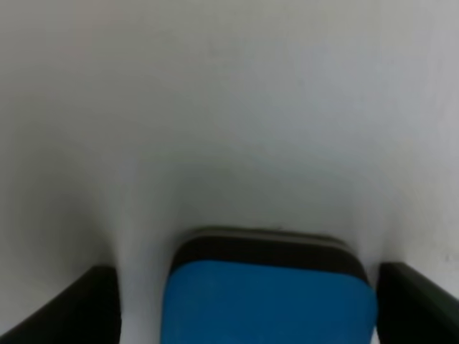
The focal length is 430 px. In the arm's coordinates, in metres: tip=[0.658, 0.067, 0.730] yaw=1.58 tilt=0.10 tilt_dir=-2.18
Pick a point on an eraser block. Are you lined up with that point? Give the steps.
Eraser block: at (267, 299)
Going straight down, the gripper lands at: (244, 280)
Gap right in the picture ≈ 0.006 m
Gap up in the picture ≈ 0.011 m, after correcting for the viewing angle (in raw pixels, the point is below the landing spot)
Picture right, in the arm's axes = (cos(yaw), sin(yaw)) = (cos(1.58), sin(1.58)) = (-0.009, 1.000)
Picture up, in the arm's axes = (-sin(yaw), cos(yaw)) = (-1.000, -0.009)
Move = gap right · picture right + gap up · picture up = 0.006 · (-0.009, 1.000) + 0.011 · (-1.000, -0.009) = (-0.011, 0.006) m
Target = tip + move = (0.658, 0.067) + (-0.011, 0.006) = (0.647, 0.073) m
Distance to move = √((-0.011)² + 0.006²) = 0.013 m
Lined up (within 0.02 m)? 0.013 < 0.02, so yes
